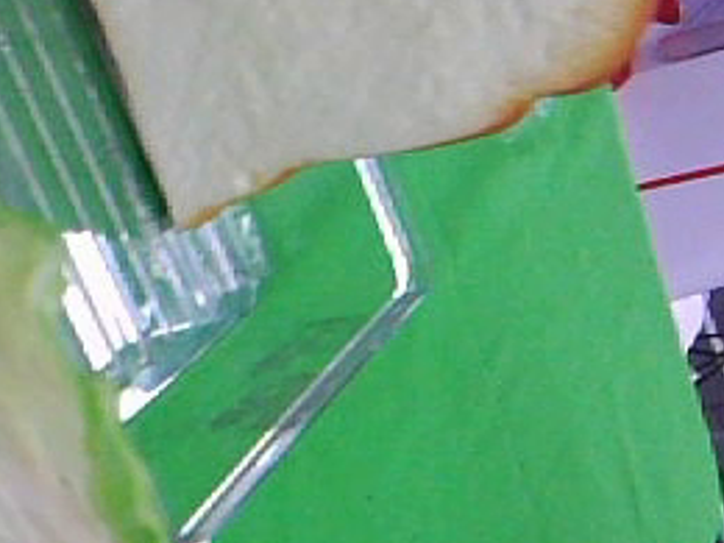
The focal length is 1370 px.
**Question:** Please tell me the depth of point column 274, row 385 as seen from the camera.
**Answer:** 322 millimeters

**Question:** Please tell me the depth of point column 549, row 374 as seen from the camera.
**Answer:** 540 millimeters

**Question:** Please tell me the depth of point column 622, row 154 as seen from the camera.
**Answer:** 649 millimeters

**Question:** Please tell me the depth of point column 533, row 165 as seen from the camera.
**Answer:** 561 millimeters

